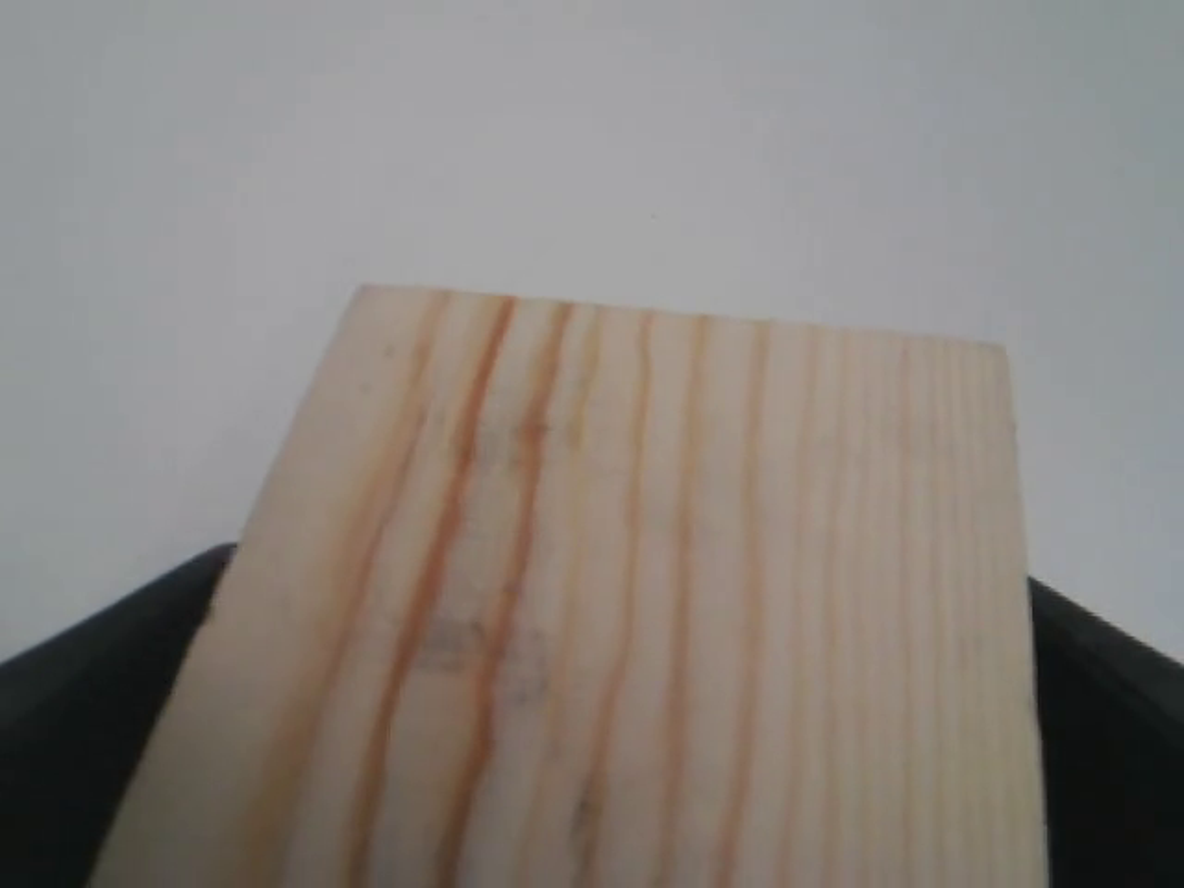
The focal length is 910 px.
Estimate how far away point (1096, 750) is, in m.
0.094
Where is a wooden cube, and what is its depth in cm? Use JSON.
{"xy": [611, 611], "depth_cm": 8.8}
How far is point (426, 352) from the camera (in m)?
0.107
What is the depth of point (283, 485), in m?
0.098
